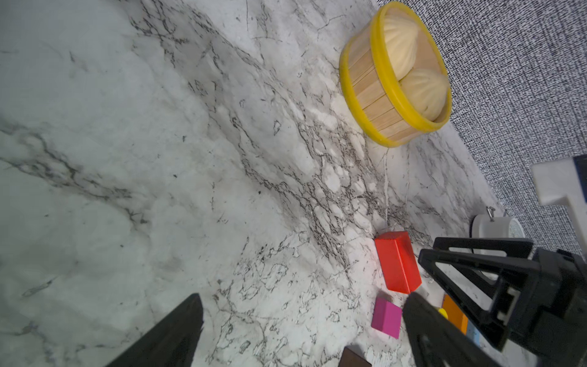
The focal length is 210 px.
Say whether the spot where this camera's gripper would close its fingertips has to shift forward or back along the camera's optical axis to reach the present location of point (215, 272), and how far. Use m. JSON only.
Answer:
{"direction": "forward", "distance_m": 0.062}

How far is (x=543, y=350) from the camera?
14.2 cm

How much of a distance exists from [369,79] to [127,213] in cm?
25.9

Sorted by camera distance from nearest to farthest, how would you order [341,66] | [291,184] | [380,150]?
[291,184] < [341,66] < [380,150]

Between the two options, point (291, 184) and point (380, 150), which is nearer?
point (291, 184)

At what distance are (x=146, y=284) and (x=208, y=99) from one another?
0.14 meters

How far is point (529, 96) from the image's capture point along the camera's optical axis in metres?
0.40

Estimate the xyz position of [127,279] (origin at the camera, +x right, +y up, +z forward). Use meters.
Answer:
(-0.110, -0.054, 0.129)

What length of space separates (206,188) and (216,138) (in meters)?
0.04

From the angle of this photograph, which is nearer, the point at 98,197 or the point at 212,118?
the point at 98,197

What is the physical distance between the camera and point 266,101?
0.679ft

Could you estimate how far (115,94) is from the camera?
0.14m

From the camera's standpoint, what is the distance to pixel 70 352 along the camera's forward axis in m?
0.11

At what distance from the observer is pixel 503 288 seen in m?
0.16

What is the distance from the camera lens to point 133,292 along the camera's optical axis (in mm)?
129

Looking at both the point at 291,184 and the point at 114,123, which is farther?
the point at 291,184

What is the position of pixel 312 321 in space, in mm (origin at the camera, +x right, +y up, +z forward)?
(10, -116, 191)

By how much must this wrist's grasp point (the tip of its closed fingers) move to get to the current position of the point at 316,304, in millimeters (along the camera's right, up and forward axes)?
(14, -53, 102)

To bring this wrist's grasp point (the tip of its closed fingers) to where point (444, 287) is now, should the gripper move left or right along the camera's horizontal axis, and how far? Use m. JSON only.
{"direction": "right", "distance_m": 0.132}

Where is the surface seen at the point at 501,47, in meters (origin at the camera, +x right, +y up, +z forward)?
(0.360, 0.239, 0.371)

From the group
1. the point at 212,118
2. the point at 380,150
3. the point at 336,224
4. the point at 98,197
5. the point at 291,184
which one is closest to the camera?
the point at 98,197

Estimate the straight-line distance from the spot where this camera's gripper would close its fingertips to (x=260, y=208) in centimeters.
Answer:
10.3

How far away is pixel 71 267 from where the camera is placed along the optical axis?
0.12m

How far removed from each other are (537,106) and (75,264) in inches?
27.13

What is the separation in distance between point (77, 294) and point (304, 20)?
1.052ft

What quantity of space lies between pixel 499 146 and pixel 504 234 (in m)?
0.23

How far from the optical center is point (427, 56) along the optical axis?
31.1 centimetres
